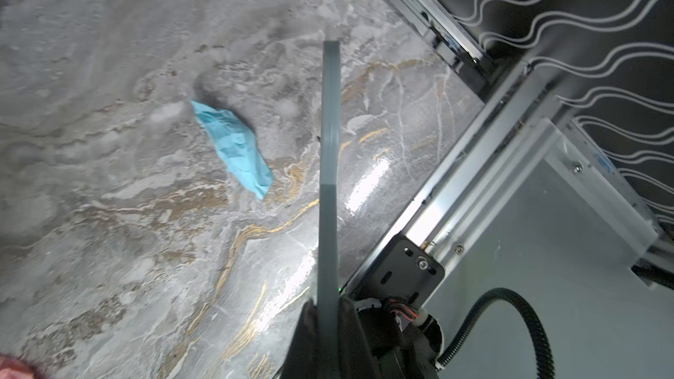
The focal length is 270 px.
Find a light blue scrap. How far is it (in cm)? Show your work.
Location: (232, 137)
Edges: (218, 155), (253, 134)
Size in pixels = √((253 - 218)² + (155 - 134)²) = 41 px
Real size ≈ 3.6 cm
Distance = focal length × real size / size in pixels = 270 × 3.6 / 41 = 23.7 cm
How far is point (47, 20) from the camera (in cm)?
22.9
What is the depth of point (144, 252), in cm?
27.0
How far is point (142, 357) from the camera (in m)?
0.29
